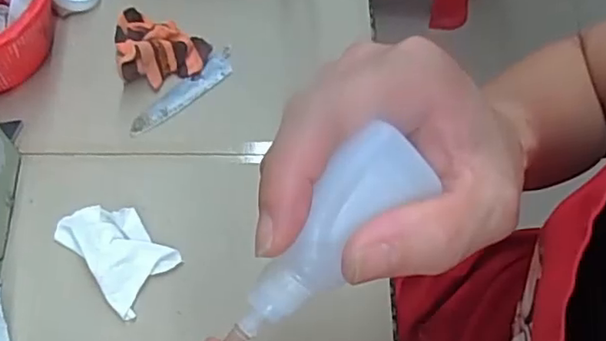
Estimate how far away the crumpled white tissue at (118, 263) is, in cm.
41.6
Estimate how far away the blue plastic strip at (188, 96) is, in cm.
46.5
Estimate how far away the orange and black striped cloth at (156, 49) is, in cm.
46.7
